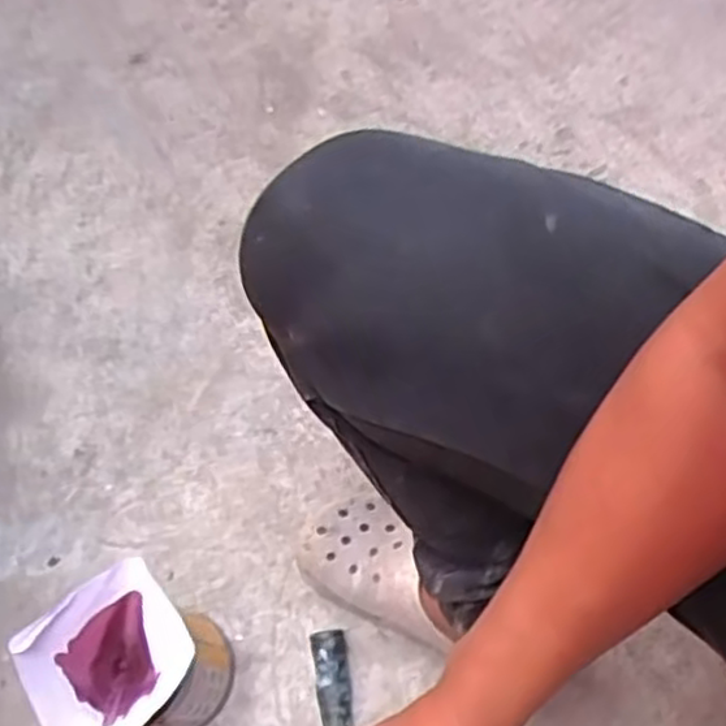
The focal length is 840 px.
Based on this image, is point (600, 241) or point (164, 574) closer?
point (600, 241)

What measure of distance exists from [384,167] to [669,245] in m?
0.140

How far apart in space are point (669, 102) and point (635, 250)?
61.2cm

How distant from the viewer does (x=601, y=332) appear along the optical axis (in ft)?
1.279

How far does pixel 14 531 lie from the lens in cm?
80.4

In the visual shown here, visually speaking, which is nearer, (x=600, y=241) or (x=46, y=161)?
(x=600, y=241)

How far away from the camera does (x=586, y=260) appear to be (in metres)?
0.387

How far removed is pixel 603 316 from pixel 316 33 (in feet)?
2.423

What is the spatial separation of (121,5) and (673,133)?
25.87 inches

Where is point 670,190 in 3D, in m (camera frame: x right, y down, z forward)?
(0.325, -0.181, 0.873)

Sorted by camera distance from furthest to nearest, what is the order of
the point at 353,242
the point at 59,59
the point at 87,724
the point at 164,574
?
the point at 59,59
the point at 164,574
the point at 87,724
the point at 353,242

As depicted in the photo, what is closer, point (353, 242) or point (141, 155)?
point (353, 242)

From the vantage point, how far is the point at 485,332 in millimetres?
387

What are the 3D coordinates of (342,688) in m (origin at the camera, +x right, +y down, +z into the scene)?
(-0.015, 0.269, 0.689)

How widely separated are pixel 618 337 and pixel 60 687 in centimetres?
44.7

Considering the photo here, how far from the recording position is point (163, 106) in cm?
98.1

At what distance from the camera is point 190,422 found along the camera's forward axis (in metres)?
0.826

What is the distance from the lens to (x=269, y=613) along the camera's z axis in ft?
2.421

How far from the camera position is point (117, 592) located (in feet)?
2.017

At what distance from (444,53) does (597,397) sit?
68.7cm

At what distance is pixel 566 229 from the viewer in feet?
1.273

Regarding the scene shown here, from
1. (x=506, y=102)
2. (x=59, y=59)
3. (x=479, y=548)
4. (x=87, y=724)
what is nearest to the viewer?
(x=479, y=548)

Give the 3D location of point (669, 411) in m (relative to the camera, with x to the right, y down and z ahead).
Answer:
(0.125, 0.020, 0.334)
